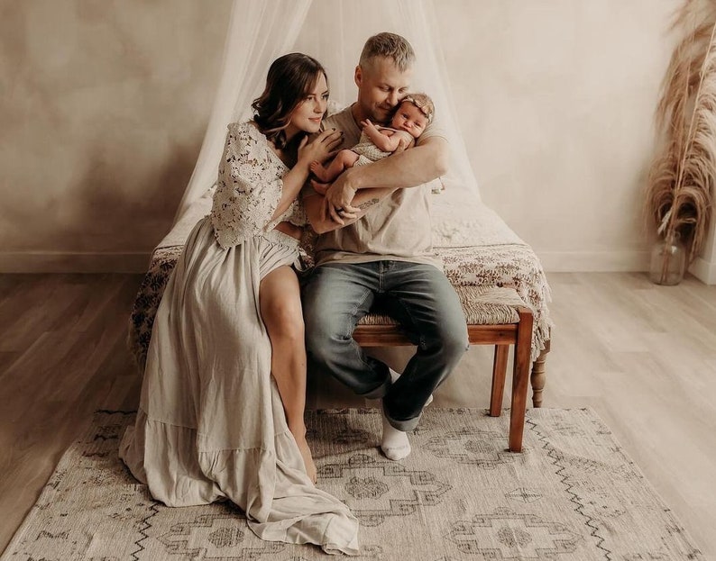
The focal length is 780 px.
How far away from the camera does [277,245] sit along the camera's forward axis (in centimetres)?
235

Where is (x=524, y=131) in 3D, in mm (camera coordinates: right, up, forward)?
(832, 749, 3889)

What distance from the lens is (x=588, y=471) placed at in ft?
7.61

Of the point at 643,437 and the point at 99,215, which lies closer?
the point at 643,437

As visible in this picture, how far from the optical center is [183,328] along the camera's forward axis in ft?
7.29

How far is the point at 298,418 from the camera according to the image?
7.27 ft

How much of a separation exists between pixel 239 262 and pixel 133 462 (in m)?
0.67

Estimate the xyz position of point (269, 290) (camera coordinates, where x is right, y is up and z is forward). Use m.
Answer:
(-0.25, -0.03, 2.21)

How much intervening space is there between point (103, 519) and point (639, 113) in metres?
3.13

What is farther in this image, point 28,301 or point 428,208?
point 28,301

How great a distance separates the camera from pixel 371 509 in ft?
7.02

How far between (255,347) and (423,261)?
590mm

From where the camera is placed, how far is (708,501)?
2.19m

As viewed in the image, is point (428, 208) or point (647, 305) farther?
point (647, 305)

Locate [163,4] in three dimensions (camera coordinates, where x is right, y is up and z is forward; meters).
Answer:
(-0.91, 1.29, 3.64)

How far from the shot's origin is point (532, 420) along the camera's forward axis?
8.57 feet

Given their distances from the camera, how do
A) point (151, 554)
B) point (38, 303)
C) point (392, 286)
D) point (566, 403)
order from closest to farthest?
point (151, 554)
point (392, 286)
point (566, 403)
point (38, 303)

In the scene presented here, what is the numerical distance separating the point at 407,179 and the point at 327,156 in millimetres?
250

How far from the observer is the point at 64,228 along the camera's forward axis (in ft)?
13.0

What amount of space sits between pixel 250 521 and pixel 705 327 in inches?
90.0

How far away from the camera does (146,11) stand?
364 centimetres

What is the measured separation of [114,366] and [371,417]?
1048 mm

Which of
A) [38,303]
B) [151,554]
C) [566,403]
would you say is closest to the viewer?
[151,554]
